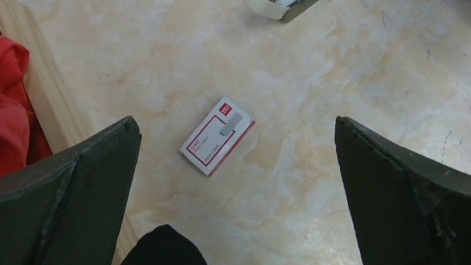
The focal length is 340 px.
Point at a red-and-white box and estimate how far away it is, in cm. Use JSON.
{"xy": [227, 123], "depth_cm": 31.9}
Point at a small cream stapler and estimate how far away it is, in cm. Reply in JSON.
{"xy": [283, 5], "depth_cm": 33.6}
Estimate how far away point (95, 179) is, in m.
0.104
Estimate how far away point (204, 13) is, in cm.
37.0
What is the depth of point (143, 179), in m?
0.324
